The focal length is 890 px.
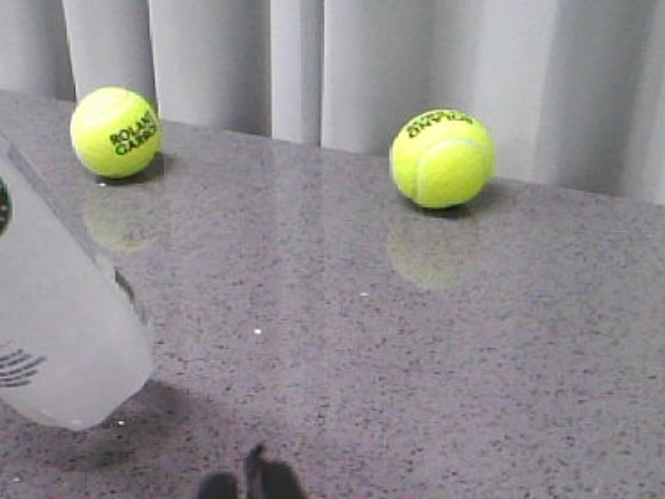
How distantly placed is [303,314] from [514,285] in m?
0.130

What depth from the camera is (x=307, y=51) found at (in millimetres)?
714

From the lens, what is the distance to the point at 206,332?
0.495 meters

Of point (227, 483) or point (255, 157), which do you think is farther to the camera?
point (255, 157)

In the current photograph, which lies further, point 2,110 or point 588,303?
point 2,110

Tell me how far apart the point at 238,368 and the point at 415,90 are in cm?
33.2

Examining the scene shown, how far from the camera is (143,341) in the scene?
38.5 cm

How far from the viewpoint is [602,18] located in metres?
0.637

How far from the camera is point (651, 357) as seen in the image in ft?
1.597

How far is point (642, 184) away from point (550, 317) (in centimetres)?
21.9

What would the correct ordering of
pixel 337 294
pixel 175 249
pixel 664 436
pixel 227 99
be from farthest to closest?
pixel 227 99, pixel 175 249, pixel 337 294, pixel 664 436

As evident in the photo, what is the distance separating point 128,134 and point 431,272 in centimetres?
25.4

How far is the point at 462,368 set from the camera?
1.552 ft

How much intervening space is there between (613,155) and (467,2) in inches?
6.12

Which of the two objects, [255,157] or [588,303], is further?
[255,157]

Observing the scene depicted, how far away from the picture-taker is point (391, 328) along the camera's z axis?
504 millimetres

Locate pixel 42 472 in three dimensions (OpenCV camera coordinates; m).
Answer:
(-0.132, 0.102, 0.391)

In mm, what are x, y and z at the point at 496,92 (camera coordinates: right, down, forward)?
(119, -115, 680)

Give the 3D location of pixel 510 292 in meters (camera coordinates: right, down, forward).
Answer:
(0.104, 0.026, 0.541)

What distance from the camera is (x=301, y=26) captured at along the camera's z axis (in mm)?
708

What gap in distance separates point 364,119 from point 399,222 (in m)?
0.134

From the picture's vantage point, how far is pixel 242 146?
73.5 cm

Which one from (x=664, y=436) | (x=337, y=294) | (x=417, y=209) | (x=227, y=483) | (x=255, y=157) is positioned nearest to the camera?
(x=227, y=483)
